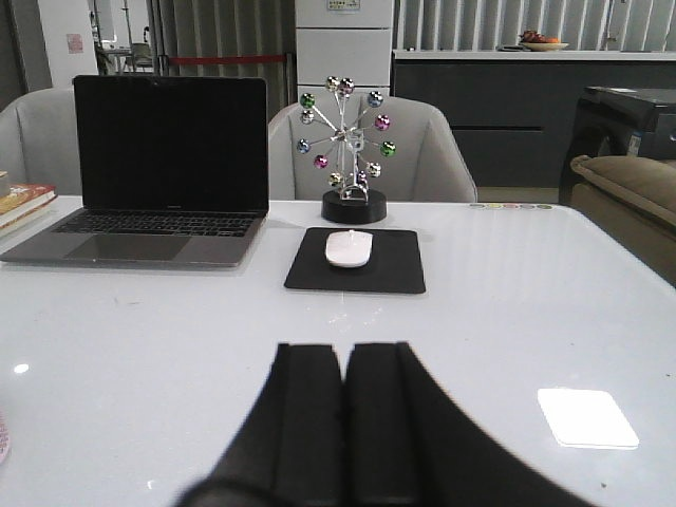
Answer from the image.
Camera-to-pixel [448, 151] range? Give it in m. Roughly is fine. 0.97 metres from the camera.
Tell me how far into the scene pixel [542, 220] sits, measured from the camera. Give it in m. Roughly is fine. It's roughly 0.81 metres from the lens.
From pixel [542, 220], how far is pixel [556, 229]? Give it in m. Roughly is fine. Around 0.04 metres, point to point.
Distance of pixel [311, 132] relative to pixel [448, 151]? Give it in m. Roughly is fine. Roughly 0.27 metres in a straight line.
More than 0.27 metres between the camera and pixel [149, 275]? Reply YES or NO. YES
